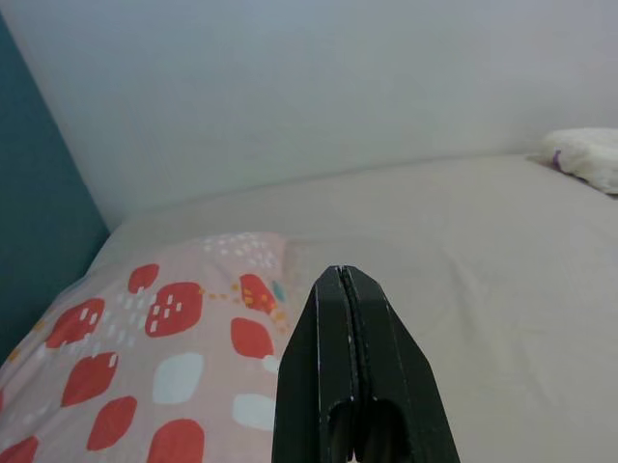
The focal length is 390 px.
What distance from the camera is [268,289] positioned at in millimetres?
563

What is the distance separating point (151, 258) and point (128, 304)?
97 millimetres

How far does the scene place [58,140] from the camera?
0.80 metres

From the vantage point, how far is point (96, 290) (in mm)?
520

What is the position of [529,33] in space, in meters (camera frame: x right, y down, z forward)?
(0.513, -0.454, 0.909)

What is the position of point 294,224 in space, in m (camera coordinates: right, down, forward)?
(-0.028, -0.010, 0.822)

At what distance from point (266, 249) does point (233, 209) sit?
269 millimetres

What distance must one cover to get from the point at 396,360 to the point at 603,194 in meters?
0.98

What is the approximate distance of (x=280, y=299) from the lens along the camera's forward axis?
590mm

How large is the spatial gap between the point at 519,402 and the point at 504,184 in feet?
1.83

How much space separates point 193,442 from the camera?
0.34 metres

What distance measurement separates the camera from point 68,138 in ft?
2.78

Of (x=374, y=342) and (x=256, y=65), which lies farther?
(x=256, y=65)

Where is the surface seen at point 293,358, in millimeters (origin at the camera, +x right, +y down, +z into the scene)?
(-3, 25, 77)

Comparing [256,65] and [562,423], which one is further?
[256,65]

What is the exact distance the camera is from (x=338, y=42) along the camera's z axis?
33.30 inches

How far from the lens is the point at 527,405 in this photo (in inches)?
17.72

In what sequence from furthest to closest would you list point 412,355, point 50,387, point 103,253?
1. point 103,253
2. point 50,387
3. point 412,355

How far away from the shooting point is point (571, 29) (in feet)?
3.04

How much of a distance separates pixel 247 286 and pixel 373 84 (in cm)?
59.0

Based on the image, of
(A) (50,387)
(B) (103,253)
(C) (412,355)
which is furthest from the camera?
(B) (103,253)

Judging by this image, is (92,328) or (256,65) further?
(256,65)

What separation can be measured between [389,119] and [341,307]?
919 millimetres
